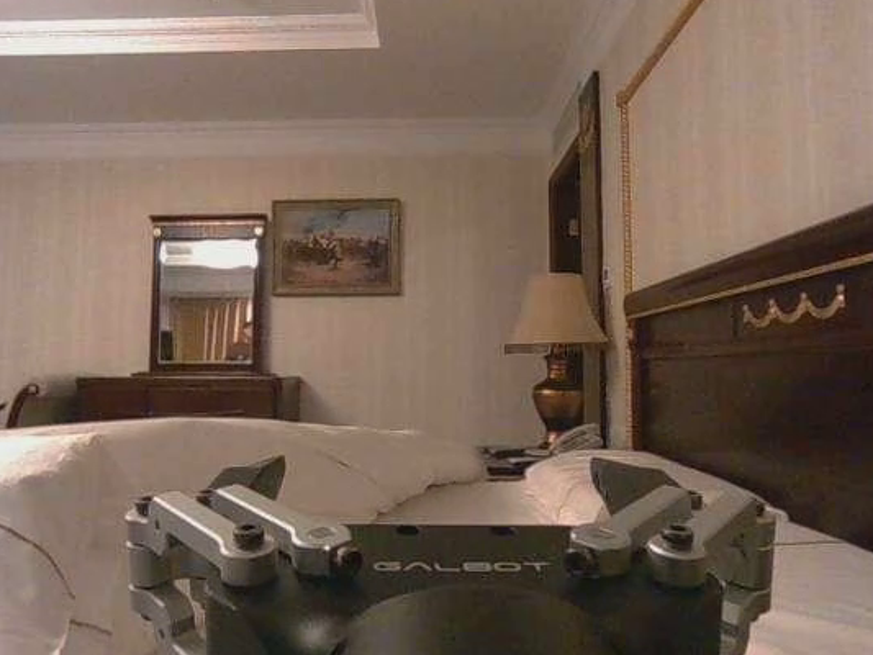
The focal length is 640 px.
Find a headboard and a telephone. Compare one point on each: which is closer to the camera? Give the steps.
Headboard: pixel (814, 408), depth: about 111.6 cm
Telephone: pixel (585, 436), depth: about 227.7 cm
Comparison: 111.6 < 227.7
Closer to the camera: headboard
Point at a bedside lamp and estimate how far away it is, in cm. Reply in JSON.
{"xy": [556, 325], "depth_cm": 246.0}
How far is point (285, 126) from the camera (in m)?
3.961
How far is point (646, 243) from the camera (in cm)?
214.9
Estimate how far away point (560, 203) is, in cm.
372.8
